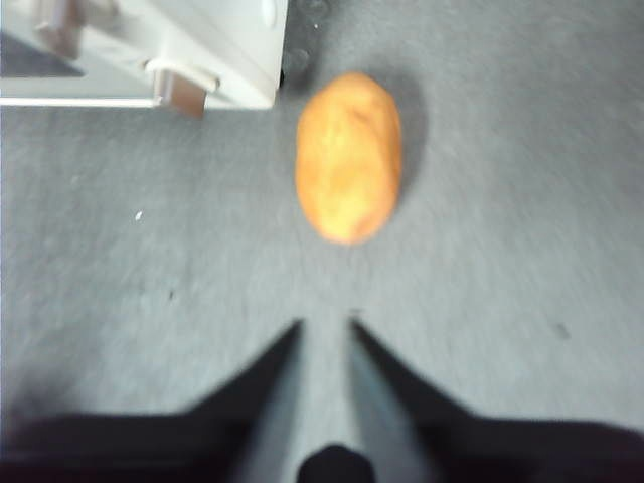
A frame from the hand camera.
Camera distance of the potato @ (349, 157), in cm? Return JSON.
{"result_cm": 23.6}
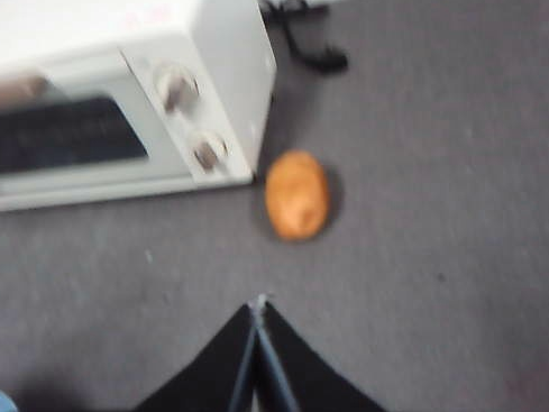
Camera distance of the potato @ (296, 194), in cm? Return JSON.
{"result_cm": 45.1}
